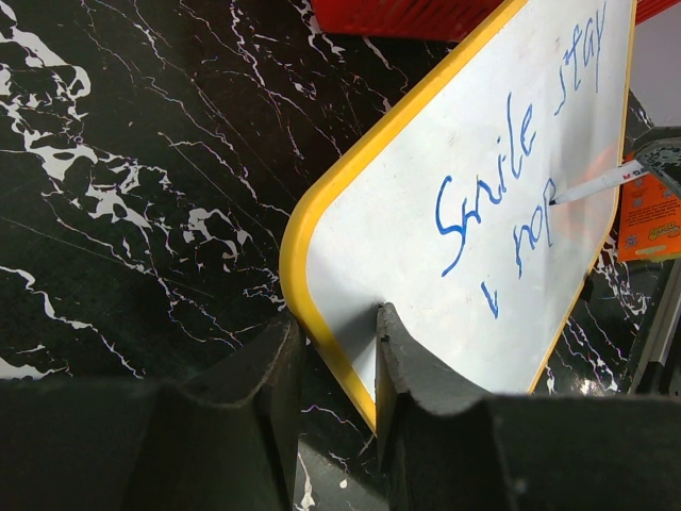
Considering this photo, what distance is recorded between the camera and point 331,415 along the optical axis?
27.7 centimetres

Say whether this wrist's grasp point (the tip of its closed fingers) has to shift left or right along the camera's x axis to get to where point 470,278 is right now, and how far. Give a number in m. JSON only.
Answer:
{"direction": "right", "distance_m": 0.062}

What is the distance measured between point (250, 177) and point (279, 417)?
0.746ft

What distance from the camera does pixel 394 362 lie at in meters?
0.091

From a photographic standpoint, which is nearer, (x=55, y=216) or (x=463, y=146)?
(x=463, y=146)

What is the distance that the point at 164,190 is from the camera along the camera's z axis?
0.850 ft

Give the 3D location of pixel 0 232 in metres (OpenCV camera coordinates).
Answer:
(-0.180, -0.014, 0.217)

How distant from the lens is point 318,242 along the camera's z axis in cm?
11.5

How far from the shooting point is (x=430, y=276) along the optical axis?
166 millimetres

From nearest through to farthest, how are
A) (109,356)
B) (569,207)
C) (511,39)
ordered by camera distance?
1. (511,39)
2. (109,356)
3. (569,207)

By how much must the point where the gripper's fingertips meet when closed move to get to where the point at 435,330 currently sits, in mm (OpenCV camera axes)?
(42, 11, 29)

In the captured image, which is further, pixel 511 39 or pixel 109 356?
pixel 109 356

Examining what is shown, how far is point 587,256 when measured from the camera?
0.365m

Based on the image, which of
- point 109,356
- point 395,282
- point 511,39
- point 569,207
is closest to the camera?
point 395,282

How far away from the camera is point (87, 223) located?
9.29 inches

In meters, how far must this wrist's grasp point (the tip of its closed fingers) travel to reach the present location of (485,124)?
0.101

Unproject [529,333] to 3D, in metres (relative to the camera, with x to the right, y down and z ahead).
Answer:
(0.128, 0.051, 0.281)

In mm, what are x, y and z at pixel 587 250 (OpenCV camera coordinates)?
(215, -8, 360)

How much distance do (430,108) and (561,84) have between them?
133 mm

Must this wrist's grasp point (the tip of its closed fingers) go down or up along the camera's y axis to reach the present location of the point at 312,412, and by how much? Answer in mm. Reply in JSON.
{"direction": "down", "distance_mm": 81}

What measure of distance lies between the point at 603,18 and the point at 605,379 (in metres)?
0.331

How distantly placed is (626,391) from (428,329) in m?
0.380

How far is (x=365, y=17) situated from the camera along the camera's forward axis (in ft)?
1.097

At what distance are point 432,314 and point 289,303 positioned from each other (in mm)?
79

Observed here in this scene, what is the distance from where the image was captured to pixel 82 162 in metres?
0.241

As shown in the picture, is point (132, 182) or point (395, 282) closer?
point (395, 282)

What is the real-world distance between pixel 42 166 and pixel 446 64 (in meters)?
0.224
